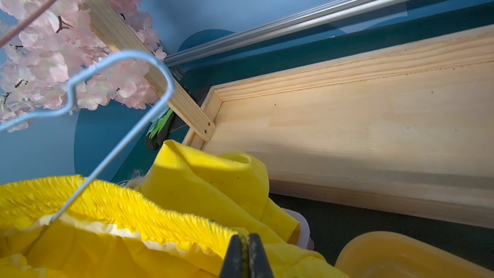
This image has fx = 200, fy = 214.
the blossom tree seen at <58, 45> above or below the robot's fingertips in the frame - above
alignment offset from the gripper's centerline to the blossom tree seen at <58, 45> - left 21.5cm and up 6.9cm
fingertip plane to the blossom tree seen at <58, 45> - 18.6cm
